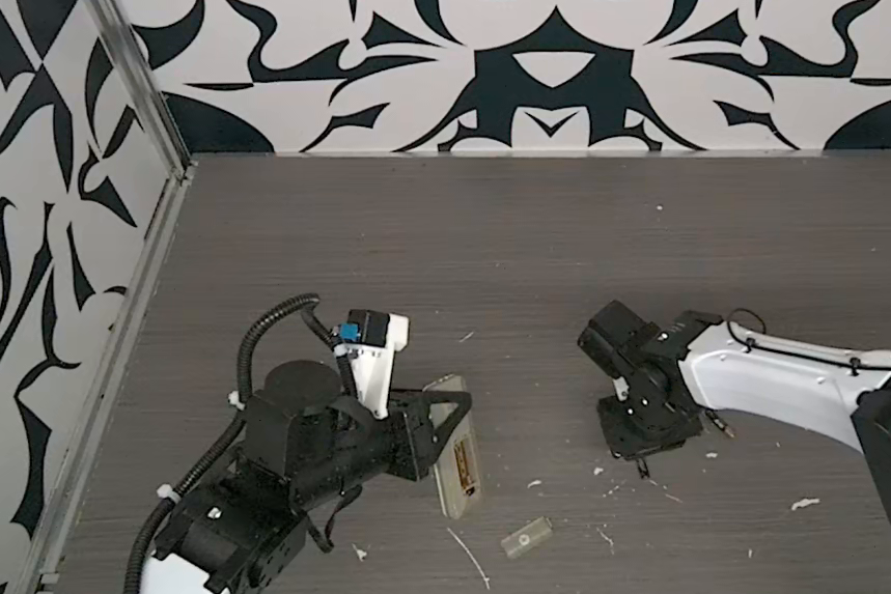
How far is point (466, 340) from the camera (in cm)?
102.4
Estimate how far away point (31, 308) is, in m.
0.920
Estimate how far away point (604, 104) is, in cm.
120.0
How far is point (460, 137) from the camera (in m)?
1.247
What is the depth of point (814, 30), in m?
1.116
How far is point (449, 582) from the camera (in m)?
0.838
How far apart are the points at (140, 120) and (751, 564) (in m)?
1.023
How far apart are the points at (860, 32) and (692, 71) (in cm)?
23.6
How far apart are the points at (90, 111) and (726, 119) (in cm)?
91.2
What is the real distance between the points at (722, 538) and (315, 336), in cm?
50.8
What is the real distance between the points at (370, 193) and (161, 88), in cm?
34.0
